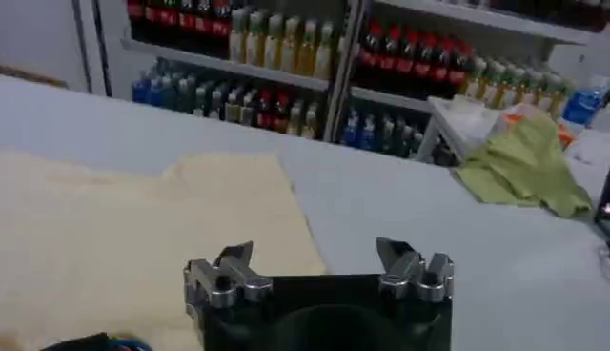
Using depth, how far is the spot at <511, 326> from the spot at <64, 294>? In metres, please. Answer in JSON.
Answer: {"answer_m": 0.45}
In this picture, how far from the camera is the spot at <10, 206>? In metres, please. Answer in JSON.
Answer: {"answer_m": 0.35}
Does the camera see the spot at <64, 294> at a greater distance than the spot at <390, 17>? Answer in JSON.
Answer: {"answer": false}
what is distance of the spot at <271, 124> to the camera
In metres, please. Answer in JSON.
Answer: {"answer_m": 1.42}
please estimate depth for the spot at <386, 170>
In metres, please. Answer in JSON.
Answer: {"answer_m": 0.60}
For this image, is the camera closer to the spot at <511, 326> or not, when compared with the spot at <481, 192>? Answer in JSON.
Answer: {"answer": true}
